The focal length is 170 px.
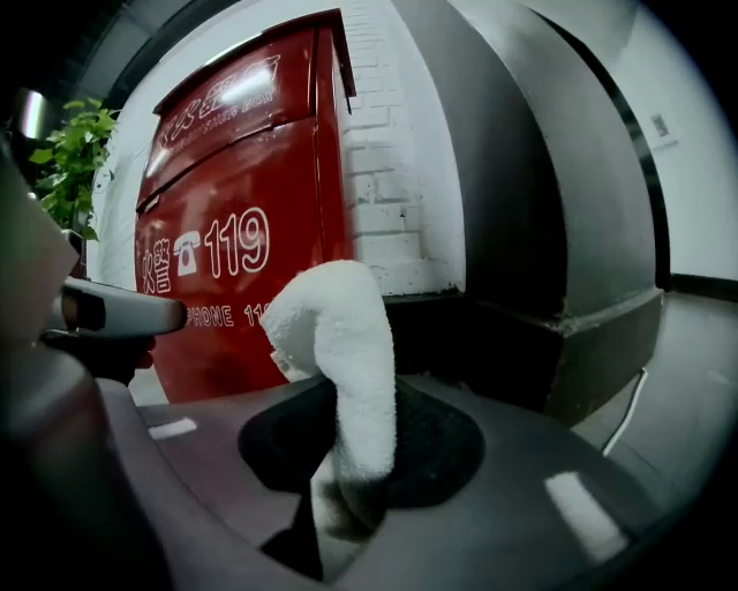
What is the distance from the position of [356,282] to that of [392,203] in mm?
305

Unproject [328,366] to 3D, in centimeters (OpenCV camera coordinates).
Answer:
(-1.9, 3.8, 7.9)

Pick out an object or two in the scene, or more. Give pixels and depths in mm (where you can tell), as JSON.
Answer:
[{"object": "white brick wall", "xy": [386, 174], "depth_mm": 322}, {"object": "leafy plant", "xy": [73, 155]}, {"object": "grey column", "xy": [543, 184]}]

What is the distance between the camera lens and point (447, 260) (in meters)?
0.329

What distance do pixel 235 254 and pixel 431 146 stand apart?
1.365ft

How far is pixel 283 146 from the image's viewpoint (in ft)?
0.352

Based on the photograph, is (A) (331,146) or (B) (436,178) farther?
(B) (436,178)

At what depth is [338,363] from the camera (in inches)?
2.99

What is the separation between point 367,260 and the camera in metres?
0.351

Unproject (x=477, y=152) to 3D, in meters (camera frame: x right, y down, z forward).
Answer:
(0.173, -0.211, 0.202)

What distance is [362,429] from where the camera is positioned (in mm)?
71

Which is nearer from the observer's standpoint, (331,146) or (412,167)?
(331,146)

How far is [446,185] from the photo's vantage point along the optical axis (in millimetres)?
310

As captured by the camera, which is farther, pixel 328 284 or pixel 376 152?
pixel 376 152

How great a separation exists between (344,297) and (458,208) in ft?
1.146

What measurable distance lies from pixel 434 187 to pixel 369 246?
0.183 metres

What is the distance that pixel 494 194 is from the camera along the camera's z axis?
0.192 metres

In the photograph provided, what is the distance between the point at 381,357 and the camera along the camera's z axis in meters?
0.076
